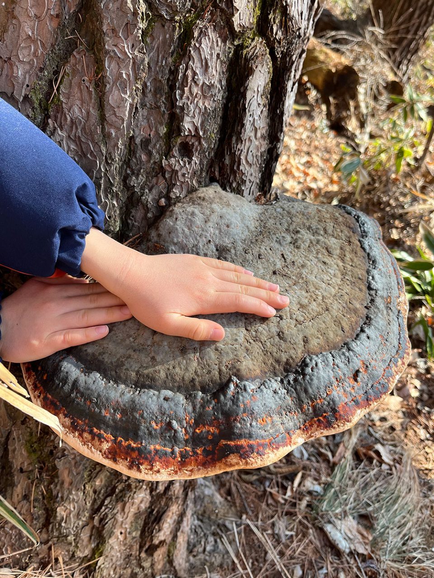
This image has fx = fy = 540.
what depth is the surface at (25, 80) at
No need to be exact.
Around 371 millimetres.
Taking depth into account, what's the distance between the elastic sleeve cuff at (78, 234) and the surface at (173, 50)? No need to be exact.
Roughly 146 millimetres in a straight line.
I want to know how far the elastic sleeve cuff at (78, 234) is from the camera. No need to be exact.
Estimated at 353 millimetres.
